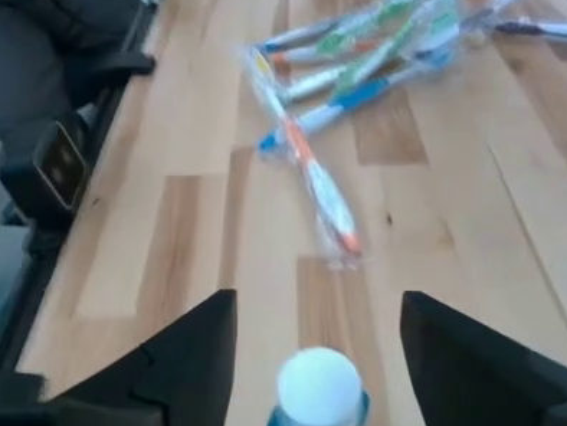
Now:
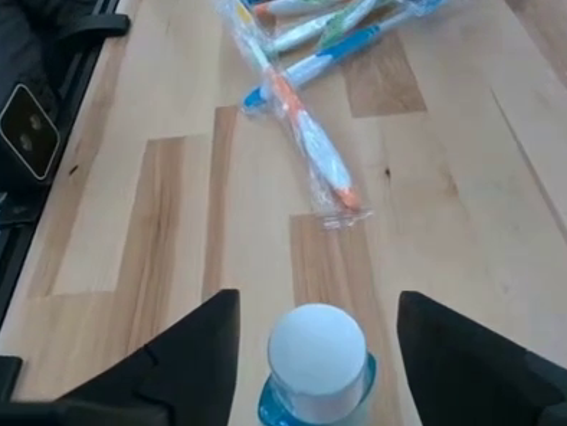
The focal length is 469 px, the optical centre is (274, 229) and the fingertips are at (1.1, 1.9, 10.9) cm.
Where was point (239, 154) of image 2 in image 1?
[252, 195]
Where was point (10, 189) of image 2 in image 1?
[39, 216]
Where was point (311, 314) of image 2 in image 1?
[314, 354]
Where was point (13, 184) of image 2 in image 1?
[42, 212]
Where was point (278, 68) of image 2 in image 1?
[292, 115]
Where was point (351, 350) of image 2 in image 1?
[348, 385]
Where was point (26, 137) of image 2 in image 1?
[57, 169]
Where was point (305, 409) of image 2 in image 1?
out of view
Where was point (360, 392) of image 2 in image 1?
[354, 423]
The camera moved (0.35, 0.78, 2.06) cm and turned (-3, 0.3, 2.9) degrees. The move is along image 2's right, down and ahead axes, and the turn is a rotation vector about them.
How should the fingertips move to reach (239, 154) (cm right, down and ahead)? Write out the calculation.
Match in image 1: (252, 195)
Lens distortion: small
With the camera's turn undone = (252, 195) rotated by (3, -0.3, -2.9) degrees = (247, 171)
Shift in y = 171 - 154 = 17 px
Pixels from centre = 171 - 229 = -58 px
Depth = (focal length × move down - pixels from centre × move ahead) / shift = (469 × 0.78 - (-58) × 2.06) / 17 = (365.82 - (-119.48)) / 17 = 485.3 / 17 = 28.5 cm
Right of the camera = (x - centre x) × depth / focal length = (239 - 274) × 28.5 / 469 = -2.1 cm
Down from the camera = (y - centre y) × depth / focal length = (154 - 229) × 28.5 / 469 = -4.6 cm
Offset = (right, down, depth) - fingertips = (-2.1, -4.6, 28.5) - (1.1, 1.9, 10.9) = (-3.2, -6.5, 17.6) cm
If I closed now, would that point be between the fingertips? no
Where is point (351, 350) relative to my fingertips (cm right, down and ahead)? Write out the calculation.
Match in image 1: (348, 385)
Lens distortion: small
With the camera's turn undone = (348, 385) rotated by (3, -0.3, -2.9) degrees = (351, 354)
Shift in y = 354 - 350 = 4 px, too small to triangulate
Estimated depth ≈ 10.6 cm
Right of the camera = (x - centre x) × depth / focal length = (351 - 274) × 10.6 / 469 = 1.7 cm
Down from the camera = (y - centre y) × depth / focal length = (350 - 229) × 10.6 / 469 = 2.7 cm
Offset = (right, down, depth) - fingertips = (1.7, 2.7, 10.6) - (1.1, 1.9, 10.9) = (0.6, 0.8, -0.3) cm
If I closed now, would that point be between the fingertips? yes
